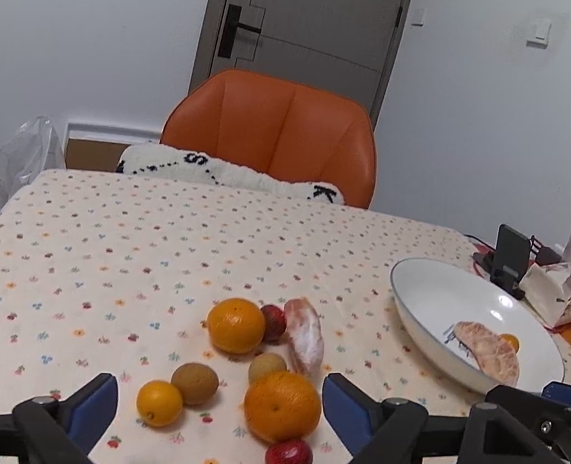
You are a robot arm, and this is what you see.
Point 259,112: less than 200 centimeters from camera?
Yes
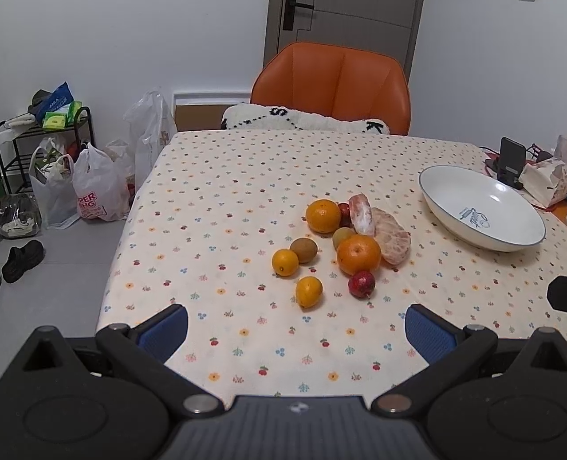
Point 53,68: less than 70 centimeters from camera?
No
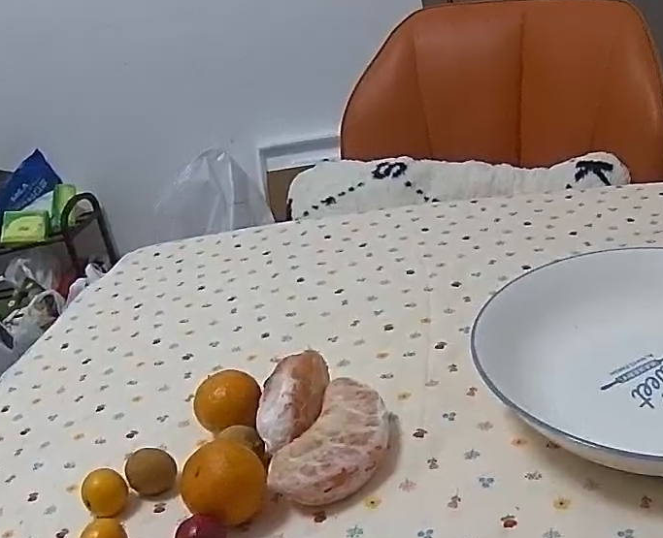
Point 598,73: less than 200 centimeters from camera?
Yes
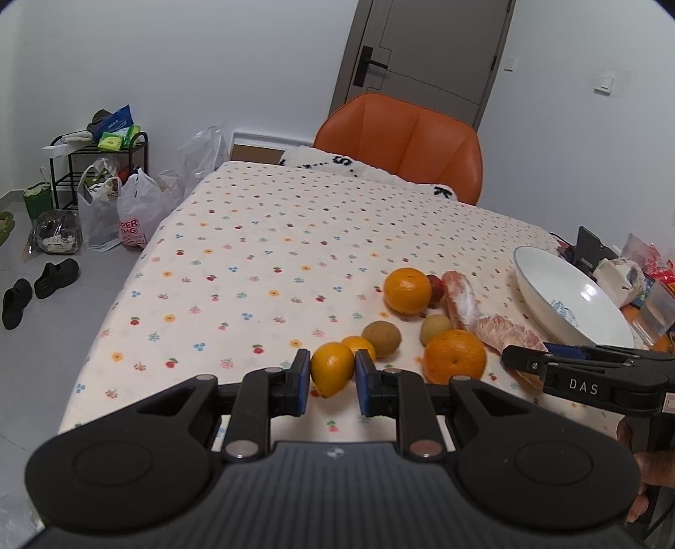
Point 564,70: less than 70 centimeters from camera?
No
